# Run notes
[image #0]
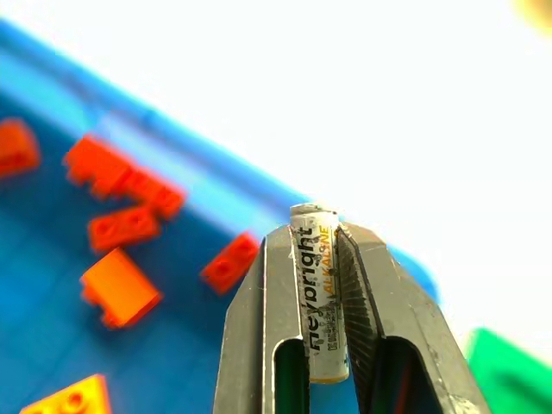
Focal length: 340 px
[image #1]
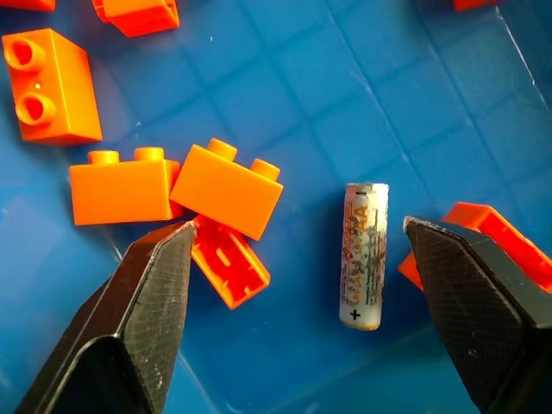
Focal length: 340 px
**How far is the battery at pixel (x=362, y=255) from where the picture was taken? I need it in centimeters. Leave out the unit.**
10.8

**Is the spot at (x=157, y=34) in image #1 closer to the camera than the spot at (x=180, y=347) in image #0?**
Yes

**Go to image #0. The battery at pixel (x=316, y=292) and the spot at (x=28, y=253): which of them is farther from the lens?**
spot at (x=28, y=253)

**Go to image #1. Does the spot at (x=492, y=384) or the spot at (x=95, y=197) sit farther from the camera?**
spot at (x=95, y=197)

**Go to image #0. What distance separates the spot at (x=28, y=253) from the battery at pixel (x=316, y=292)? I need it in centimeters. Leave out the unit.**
15.0

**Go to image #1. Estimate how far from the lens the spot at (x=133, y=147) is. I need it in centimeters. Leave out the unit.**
11.8

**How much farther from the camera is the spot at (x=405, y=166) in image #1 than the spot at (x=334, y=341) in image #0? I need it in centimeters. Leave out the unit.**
2.3

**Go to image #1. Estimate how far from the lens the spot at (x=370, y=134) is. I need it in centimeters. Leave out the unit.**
11.6

